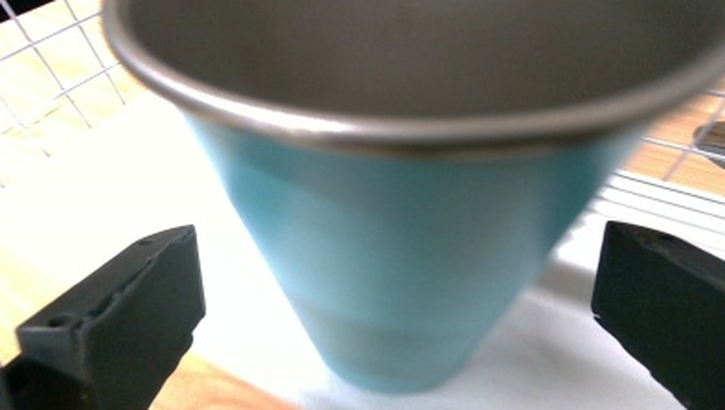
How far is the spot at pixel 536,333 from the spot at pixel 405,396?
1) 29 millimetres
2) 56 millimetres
2
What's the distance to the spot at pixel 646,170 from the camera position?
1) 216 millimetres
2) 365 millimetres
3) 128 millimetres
1
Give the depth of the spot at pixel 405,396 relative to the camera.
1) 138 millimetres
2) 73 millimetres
1
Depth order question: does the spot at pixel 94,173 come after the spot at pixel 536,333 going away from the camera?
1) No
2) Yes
2
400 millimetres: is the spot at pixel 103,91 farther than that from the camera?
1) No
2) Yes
1
